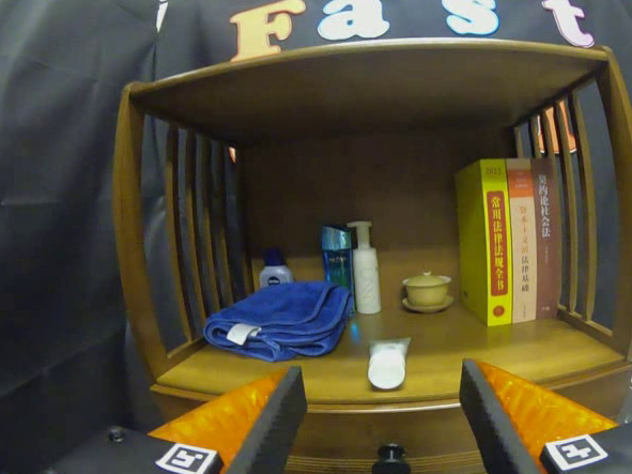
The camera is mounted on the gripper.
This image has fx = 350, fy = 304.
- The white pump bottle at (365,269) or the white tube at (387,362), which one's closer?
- the white tube
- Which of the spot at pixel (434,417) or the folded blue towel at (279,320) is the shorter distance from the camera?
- the spot at pixel (434,417)
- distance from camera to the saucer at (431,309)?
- 550 millimetres
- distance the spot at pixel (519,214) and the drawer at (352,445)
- 403 millimetres
